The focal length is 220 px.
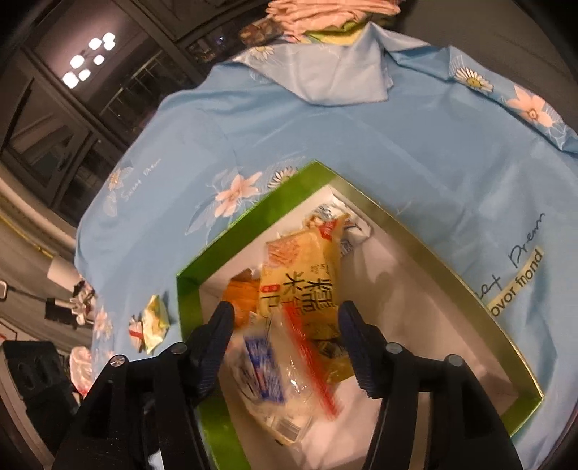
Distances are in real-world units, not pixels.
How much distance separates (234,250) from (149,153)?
480mm

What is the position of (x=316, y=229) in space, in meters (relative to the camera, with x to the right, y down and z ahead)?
(0.022, -0.013, 0.163)

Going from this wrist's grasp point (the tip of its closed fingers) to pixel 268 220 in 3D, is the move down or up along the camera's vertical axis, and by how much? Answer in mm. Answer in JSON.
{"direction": "up", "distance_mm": 65}

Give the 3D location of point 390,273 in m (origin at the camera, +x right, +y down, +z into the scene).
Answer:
(0.093, 0.023, 0.186)

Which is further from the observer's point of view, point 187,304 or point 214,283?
point 214,283

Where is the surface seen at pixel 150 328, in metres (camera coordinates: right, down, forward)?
(-0.231, 0.136, 0.305)

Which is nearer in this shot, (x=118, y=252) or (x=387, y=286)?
(x=387, y=286)

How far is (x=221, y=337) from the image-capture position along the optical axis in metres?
0.09

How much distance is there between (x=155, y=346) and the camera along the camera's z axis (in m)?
0.30

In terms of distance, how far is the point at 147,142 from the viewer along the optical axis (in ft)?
1.58

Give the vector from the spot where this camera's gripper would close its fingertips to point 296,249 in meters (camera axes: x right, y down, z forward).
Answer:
(0.006, -0.035, 0.037)

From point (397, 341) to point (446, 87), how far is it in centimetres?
41.7

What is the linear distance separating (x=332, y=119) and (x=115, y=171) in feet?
2.09

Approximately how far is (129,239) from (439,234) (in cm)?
73.7

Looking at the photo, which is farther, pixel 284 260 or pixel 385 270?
pixel 385 270

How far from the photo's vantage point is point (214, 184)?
1.456ft

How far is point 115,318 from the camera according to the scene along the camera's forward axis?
0.44 m

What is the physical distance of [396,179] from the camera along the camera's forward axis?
0.24 meters

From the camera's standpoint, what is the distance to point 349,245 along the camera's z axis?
20.8 cm

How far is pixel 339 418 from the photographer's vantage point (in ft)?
0.47

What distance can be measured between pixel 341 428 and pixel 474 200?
10.13 inches

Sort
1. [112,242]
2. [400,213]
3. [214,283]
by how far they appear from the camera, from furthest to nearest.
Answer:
[112,242]
[214,283]
[400,213]

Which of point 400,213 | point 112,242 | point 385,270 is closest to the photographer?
point 385,270

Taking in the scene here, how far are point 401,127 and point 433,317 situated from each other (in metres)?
0.29

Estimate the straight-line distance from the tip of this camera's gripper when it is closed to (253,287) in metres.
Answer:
0.07

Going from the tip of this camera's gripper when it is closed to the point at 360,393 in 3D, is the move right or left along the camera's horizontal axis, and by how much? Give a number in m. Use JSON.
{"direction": "right", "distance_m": 0.058}

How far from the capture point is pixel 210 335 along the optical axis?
0.09m
